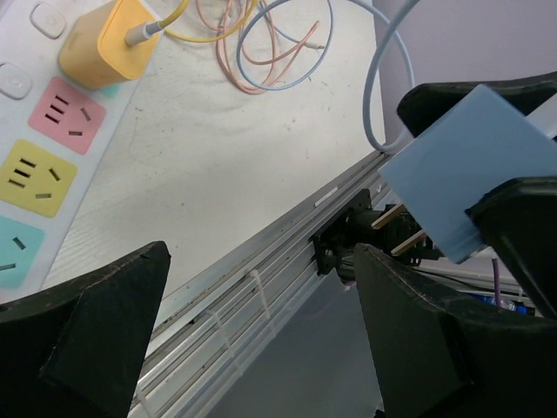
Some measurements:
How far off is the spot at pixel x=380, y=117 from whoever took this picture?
26.9 inches or so.
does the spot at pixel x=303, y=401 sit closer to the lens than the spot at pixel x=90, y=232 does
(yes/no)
No
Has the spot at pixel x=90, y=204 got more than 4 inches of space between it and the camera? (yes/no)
Yes
